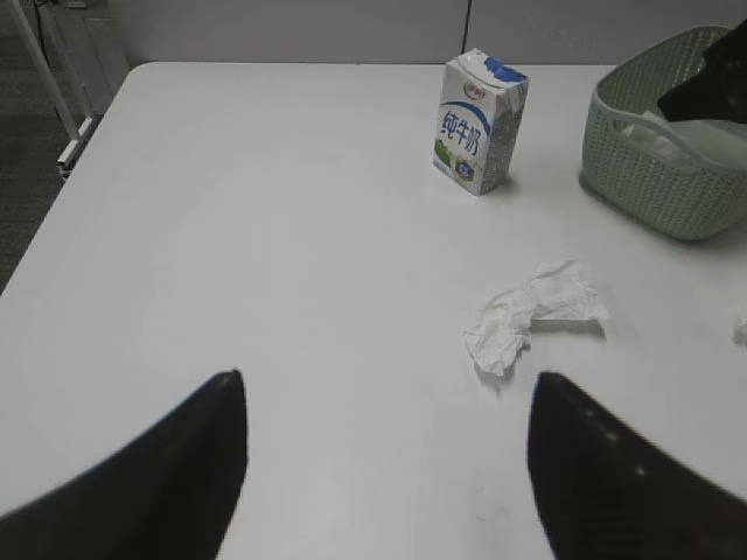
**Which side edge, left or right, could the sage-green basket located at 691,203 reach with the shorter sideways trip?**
Right.

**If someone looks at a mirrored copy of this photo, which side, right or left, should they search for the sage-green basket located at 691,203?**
Left.

